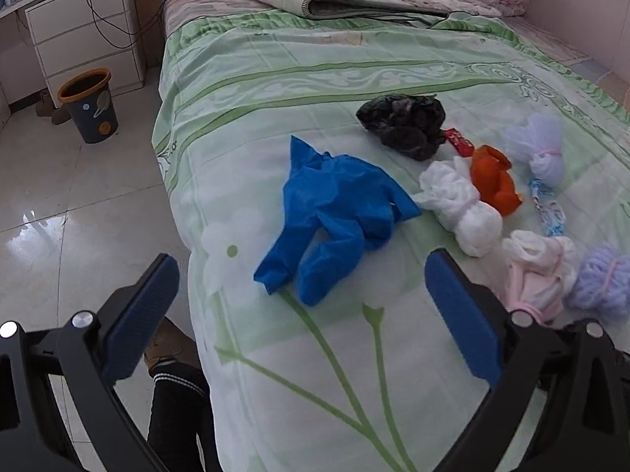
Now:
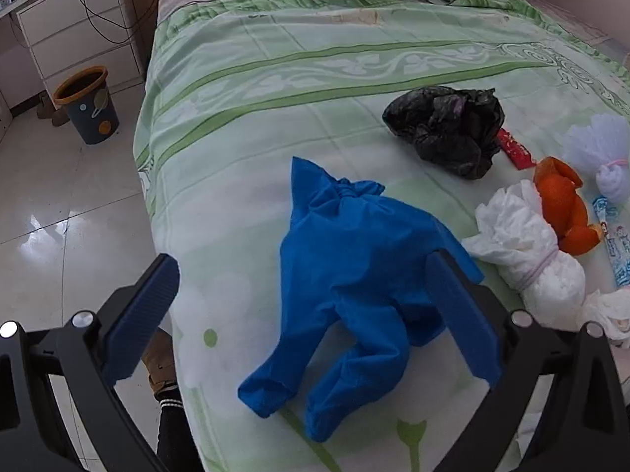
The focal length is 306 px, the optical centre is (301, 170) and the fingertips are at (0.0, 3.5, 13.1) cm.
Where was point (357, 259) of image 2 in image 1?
[331, 189]
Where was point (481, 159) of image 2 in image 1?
[426, 143]
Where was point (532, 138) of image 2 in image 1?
[480, 136]
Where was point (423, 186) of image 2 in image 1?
[383, 162]
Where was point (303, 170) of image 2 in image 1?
[298, 143]
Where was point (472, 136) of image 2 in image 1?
[419, 127]
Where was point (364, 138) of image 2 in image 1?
[343, 131]
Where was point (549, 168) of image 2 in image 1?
[483, 153]
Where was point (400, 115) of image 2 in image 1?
[368, 113]
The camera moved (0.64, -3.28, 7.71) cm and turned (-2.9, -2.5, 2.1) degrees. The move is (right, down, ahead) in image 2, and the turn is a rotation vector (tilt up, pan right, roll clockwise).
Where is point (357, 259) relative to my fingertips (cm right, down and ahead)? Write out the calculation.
In image 1: (331, 189)
Lens distortion: small
With the camera's turn undone = (331, 189) rotated by (2.9, 2.5, -2.1) degrees = (345, 172)
Disparity in y = 172 - 259 = -87 px
Pixels from centre = 172 - 170 = 2 px
Depth = (focal length * move down - pixels from centre * move ahead) / disparity = (306 * (-3.28) - 2 * 7.71) / (-87) = (-1003.68 - 15.42) / (-87) = -1019.1 / (-87) = 11.7 cm
Right of the camera ≈ 2.2 cm
Down from the camera ≈ 3.6 cm
From the fingertips = (right, down, depth) - fingertips = (2.2, 3.6, 11.7) - (0.0, 3.5, 13.1) = (2.2, 0.1, -1.4) cm
Between the fingers? maybe
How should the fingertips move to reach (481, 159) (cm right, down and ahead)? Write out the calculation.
In image 1: (426, 143)
Lens distortion: too large to triangulate
Estimated depth ≈ 17.1 cm
Right of the camera ≈ 11.5 cm
Down from the camera ≈ -0.7 cm
From the fingertips = (right, down, depth) - fingertips = (11.5, -0.7, 17.1) - (0.0, 3.5, 13.1) = (11.5, -4.2, 4.0) cm
Between the fingers? no
